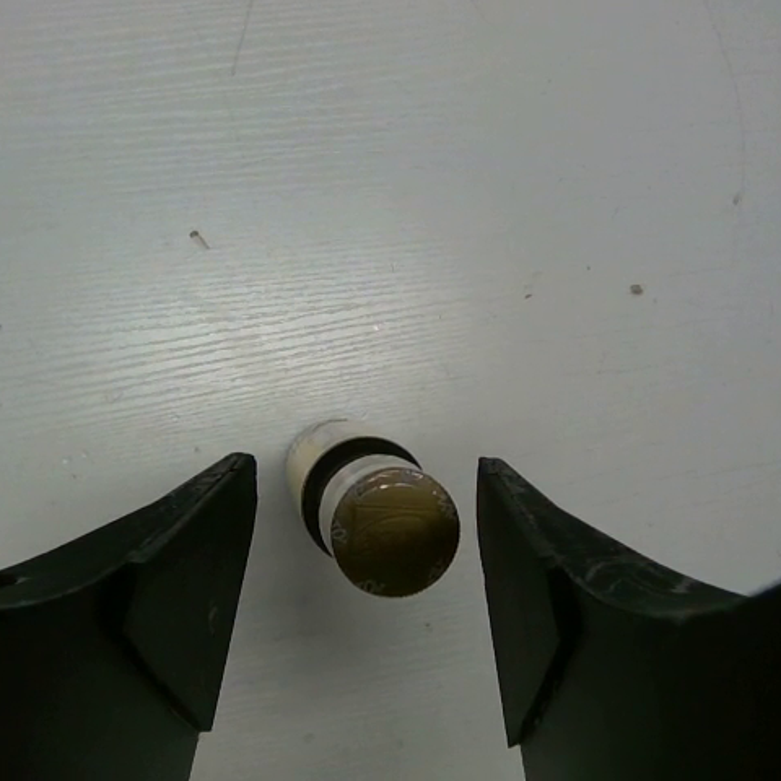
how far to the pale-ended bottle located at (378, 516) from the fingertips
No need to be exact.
0.02 metres
